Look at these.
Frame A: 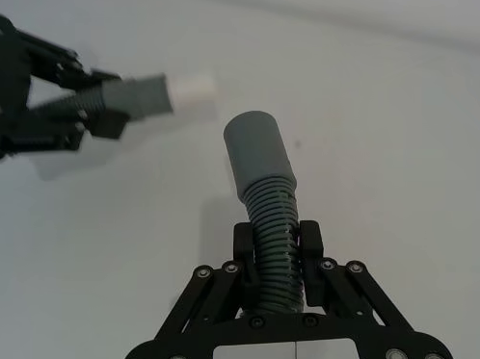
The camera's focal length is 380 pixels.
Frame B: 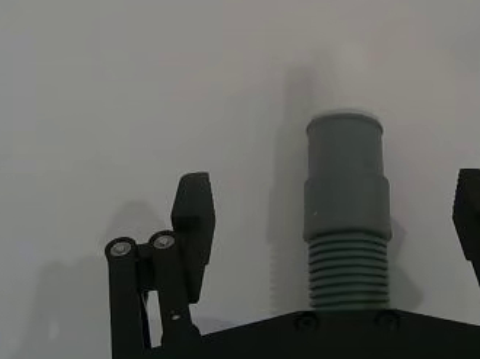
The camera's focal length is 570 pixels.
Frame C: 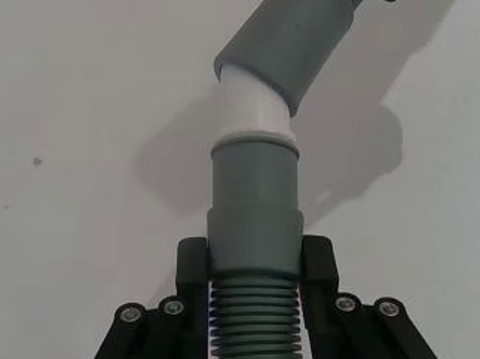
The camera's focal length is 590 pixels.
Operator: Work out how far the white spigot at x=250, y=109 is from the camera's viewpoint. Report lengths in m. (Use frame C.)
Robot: 0.162 m
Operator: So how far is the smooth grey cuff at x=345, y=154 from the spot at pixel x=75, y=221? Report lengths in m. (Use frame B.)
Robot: 0.109 m
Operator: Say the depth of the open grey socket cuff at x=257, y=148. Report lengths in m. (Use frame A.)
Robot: 0.183 m
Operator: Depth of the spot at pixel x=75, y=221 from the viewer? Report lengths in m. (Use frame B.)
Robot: 0.227 m
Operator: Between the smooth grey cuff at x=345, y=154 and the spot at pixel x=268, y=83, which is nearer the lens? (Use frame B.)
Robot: the smooth grey cuff at x=345, y=154
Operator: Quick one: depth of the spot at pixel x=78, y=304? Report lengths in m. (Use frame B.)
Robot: 0.218 m
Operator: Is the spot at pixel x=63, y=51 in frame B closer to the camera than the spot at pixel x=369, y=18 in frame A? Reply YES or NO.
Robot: YES
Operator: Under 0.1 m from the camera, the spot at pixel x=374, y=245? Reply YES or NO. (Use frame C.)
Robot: NO
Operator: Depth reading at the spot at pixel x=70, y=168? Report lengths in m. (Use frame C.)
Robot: 0.296 m
